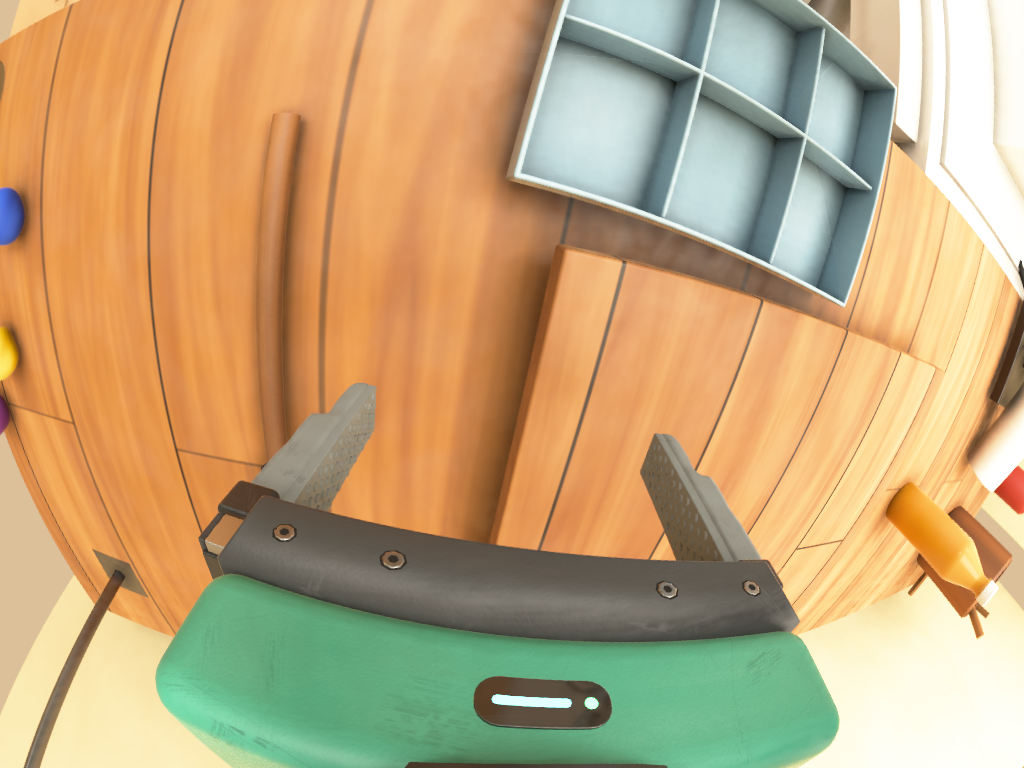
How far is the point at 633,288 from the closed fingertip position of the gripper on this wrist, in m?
0.09

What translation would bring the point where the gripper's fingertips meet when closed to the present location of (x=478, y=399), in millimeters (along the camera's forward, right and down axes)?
(99, -22, -9)

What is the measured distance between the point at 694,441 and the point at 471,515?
168mm

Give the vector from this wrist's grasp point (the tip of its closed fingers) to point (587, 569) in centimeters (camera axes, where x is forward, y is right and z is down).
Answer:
(-9.1, 1.3, 1.6)

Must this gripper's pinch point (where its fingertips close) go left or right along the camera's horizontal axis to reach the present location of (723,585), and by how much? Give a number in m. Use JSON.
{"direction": "right", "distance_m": 0.042}

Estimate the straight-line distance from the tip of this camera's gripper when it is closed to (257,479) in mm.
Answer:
97

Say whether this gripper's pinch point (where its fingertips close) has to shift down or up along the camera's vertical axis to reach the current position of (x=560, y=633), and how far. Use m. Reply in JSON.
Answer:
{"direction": "down", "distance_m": 0.020}

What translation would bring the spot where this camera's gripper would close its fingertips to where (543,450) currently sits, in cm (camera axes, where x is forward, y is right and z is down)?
(6.6, 1.6, 1.8)

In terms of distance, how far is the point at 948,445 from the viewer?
396mm

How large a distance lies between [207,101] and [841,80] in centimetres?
41.8

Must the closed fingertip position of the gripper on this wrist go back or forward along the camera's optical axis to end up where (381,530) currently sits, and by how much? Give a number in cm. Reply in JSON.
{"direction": "back", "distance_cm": 9.2}

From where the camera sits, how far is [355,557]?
0.212ft

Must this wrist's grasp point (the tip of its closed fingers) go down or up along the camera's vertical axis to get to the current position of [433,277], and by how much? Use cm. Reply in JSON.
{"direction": "up", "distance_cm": 7.8}

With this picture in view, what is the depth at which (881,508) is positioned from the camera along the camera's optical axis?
0.41 metres

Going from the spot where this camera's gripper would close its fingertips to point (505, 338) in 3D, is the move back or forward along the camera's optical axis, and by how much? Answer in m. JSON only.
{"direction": "forward", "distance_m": 0.083}

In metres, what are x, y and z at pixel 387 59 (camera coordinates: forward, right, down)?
(0.169, -0.065, -0.170)

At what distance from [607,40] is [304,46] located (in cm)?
16.0

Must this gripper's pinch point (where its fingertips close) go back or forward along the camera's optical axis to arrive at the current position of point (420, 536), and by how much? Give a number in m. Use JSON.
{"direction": "back", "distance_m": 0.091}

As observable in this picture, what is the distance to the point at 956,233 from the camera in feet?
0.80

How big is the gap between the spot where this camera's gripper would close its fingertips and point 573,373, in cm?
6.1
